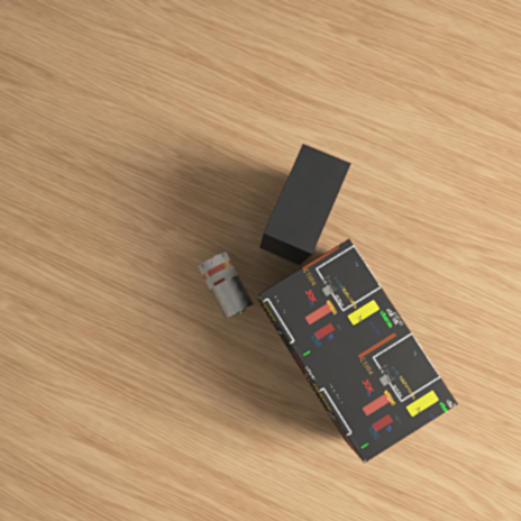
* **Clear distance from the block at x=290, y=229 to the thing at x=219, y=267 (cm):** 3.4 cm
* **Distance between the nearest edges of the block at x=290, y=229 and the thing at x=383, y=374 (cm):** 0.5 cm
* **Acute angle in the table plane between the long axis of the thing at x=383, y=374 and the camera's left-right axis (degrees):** 58 deg
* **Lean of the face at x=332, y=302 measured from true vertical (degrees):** 90 deg
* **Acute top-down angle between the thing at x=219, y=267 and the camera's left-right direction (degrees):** 62 deg
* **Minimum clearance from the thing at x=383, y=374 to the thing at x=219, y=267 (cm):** 0.6 cm
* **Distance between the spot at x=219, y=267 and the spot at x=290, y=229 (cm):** 8.9 cm
